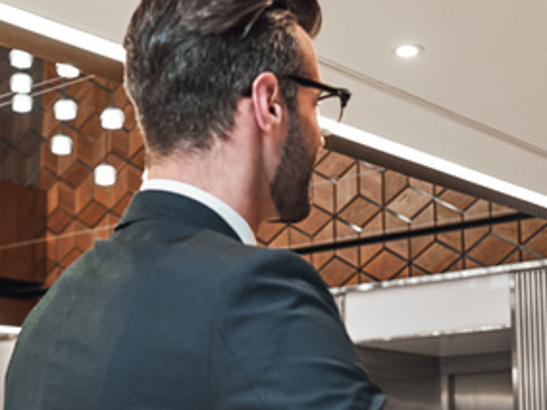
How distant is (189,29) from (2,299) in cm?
702

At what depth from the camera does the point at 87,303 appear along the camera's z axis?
100 centimetres

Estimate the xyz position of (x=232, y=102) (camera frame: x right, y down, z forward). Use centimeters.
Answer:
(-4, -11, 113)

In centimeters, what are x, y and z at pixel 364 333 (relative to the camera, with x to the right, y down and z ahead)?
(58, 81, 670)

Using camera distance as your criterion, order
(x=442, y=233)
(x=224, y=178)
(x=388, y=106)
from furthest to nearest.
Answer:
(x=442, y=233)
(x=388, y=106)
(x=224, y=178)

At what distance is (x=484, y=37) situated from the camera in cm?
354

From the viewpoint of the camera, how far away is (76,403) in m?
0.96

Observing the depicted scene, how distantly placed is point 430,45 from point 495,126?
2.95 ft

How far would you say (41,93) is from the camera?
24.2ft

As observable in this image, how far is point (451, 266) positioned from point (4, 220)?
10.7 feet

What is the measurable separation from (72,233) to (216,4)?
709cm

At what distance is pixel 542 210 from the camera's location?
5.74m

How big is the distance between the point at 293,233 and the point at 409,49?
12.5 feet

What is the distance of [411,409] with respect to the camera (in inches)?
262

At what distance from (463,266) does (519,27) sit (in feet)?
10.8

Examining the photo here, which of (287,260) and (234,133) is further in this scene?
(234,133)

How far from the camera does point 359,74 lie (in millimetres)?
3915

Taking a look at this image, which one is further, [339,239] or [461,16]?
[339,239]

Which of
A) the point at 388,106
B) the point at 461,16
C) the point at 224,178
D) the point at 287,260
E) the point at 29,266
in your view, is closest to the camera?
the point at 287,260

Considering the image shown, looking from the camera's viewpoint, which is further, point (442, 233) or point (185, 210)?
point (442, 233)

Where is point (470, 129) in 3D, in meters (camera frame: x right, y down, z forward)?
(0.82, -0.31, 4.44)

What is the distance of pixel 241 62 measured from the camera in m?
1.13

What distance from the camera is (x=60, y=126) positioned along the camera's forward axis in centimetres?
782
